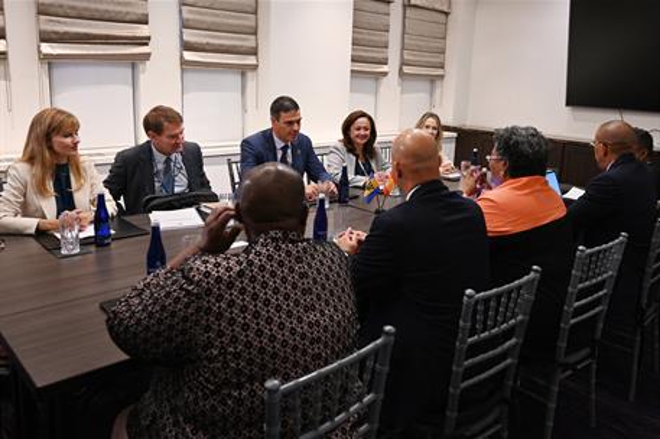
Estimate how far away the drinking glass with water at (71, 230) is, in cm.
224.0
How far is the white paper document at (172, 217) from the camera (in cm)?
273.2
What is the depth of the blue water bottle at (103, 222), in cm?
233.8
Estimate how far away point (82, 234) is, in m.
2.459
